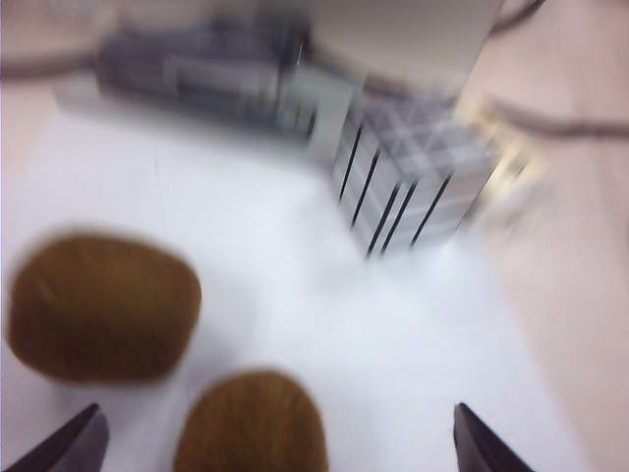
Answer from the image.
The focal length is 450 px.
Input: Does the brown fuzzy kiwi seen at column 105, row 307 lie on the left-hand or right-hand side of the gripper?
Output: left
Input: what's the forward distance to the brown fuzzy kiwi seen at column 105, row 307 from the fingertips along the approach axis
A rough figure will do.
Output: 6 centimetres
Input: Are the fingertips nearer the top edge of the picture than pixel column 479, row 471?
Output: yes
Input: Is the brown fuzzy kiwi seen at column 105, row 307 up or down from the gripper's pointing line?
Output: down
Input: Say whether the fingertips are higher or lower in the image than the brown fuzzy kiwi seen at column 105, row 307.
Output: lower
